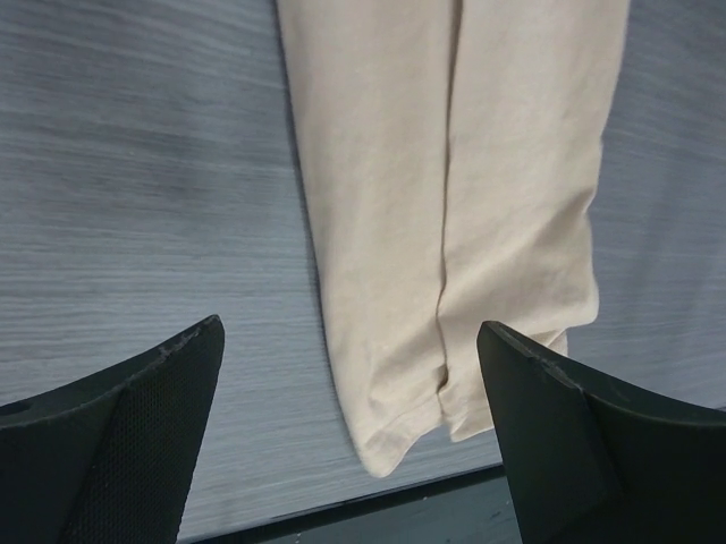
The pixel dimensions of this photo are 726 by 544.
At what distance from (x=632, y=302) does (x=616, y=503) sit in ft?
1.200

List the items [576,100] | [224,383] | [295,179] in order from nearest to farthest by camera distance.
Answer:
[295,179] → [224,383] → [576,100]

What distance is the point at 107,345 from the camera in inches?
7.88

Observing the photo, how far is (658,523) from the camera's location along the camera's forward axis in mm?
66

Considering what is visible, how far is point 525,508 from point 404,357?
178mm

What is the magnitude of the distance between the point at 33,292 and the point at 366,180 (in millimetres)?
154

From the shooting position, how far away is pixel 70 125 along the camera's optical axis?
16.4 centimetres

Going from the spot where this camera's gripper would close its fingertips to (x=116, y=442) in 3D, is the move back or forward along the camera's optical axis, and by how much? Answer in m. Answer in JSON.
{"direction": "back", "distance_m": 0.068}

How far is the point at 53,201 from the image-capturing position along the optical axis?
17.1 cm

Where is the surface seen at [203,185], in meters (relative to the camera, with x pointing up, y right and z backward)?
(0.039, -0.070, -0.193)

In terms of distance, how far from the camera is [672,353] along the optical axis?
45.6 cm

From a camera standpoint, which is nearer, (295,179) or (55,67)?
(55,67)

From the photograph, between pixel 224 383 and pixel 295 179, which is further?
pixel 224 383

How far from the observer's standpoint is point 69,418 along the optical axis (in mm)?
69

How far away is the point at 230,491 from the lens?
0.264 meters

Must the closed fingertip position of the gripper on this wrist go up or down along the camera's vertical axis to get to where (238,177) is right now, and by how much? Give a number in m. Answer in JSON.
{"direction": "up", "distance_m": 0.062}

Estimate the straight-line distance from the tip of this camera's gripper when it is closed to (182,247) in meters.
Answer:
0.097

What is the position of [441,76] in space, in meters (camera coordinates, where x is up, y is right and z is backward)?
(0.100, 0.039, -0.223)

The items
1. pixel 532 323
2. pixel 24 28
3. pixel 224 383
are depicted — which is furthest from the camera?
pixel 532 323

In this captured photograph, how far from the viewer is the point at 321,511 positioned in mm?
308

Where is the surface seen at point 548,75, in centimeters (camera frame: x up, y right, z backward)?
(11.3, 10.5, -25.1)

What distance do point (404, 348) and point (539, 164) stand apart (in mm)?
142

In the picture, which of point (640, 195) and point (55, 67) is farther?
point (640, 195)

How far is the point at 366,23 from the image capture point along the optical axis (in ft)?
0.648

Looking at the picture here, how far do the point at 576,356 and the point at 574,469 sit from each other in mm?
324

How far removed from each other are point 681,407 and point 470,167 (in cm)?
19.5

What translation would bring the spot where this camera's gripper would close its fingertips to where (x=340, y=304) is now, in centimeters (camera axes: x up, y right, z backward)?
(0.2, -1.0, -9.9)
